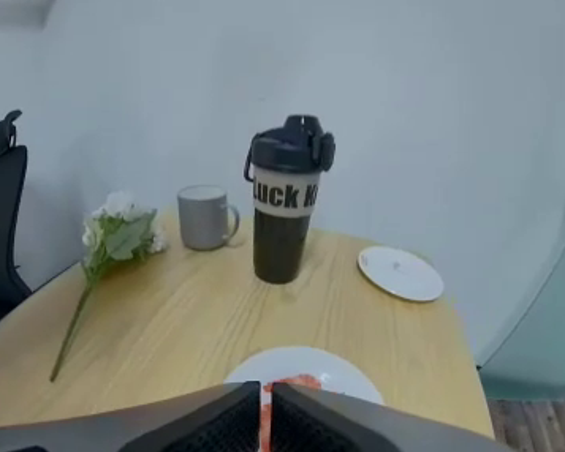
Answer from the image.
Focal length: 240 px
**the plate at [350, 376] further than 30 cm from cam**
No

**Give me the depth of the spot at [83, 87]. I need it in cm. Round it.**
87 cm

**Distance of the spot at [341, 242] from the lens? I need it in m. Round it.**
0.48 m

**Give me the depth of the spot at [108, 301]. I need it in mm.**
265 mm

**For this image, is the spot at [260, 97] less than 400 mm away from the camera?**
No

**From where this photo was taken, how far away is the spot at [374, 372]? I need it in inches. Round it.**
8 in

